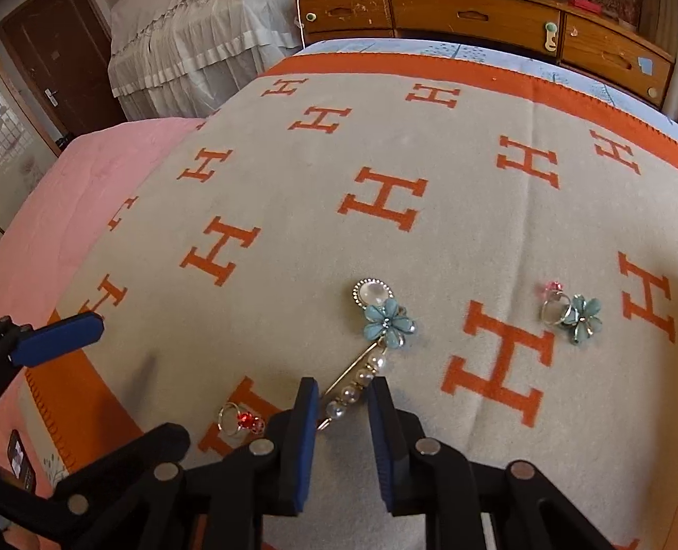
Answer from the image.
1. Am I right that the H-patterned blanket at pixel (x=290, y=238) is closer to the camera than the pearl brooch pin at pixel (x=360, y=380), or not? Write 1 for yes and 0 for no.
0
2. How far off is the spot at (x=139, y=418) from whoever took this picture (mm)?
about 139 mm
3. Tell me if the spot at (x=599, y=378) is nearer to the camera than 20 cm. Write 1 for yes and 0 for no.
1
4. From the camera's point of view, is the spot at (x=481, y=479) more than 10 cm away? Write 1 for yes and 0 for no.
0
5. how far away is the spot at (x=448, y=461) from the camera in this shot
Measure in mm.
about 67 mm
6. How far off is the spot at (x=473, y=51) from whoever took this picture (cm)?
about 31.9 cm
